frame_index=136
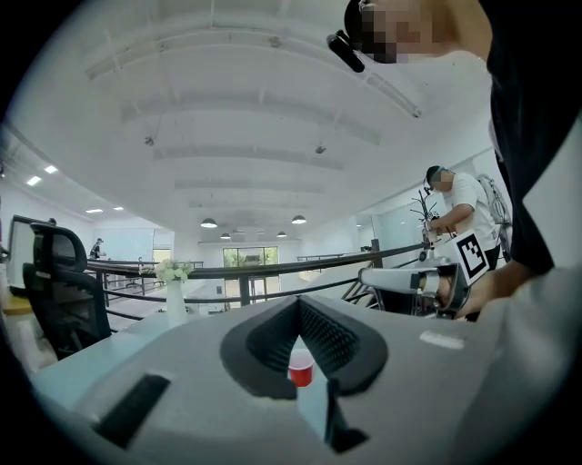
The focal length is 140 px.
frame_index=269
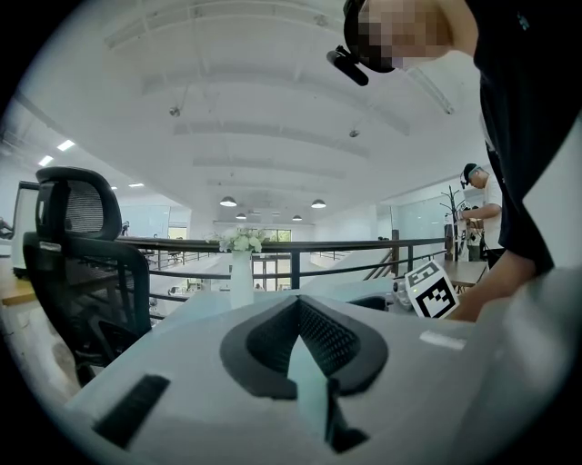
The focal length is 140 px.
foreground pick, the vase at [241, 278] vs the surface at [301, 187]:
the vase at [241, 278]
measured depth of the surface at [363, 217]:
4.49 metres
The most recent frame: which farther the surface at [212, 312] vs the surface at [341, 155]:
the surface at [341, 155]
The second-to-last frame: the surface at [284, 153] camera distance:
3.40 metres
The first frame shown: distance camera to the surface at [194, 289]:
4.34 metres
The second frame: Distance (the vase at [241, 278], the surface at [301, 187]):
5.45 metres
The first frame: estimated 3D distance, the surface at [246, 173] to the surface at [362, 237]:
4.69 metres
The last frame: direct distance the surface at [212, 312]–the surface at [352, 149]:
4.61 metres
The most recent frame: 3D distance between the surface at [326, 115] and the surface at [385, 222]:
4.15 metres
